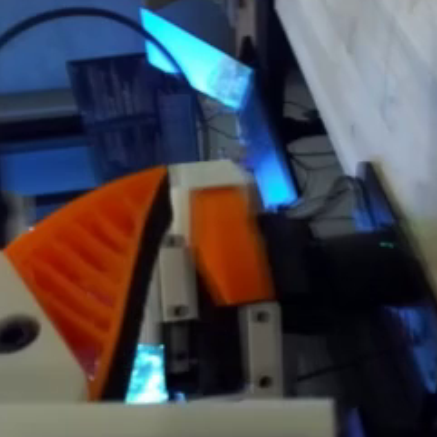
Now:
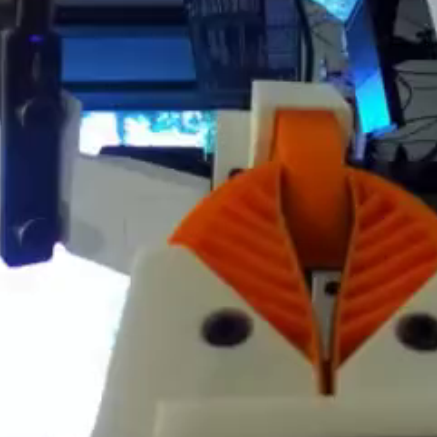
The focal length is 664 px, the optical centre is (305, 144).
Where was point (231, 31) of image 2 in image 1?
[128, 133]
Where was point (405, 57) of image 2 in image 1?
[297, 134]
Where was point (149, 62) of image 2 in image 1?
[46, 175]
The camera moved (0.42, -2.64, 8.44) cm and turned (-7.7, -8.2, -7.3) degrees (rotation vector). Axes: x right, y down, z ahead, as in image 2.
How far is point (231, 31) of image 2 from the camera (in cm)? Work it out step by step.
Match in image 1: (128, 133)
Lens distortion: small
Corrected for the turn = (128, 133) rotated by (7.7, 8.2, 7.3) degrees = (233, 28)
Disparity in y = 28 - 31 = -3 px, too small to triangulate
Depth ≈ 231.0 cm
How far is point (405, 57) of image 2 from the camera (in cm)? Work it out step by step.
Match in image 1: (297, 134)
Lens distortion: small
Corrected for the turn = (297, 134) rotated by (7.7, 8.2, 7.3) degrees = (400, 49)
Disparity in y = 49 - 57 = -8 px, too small to triangulate
Depth ≈ 113.5 cm
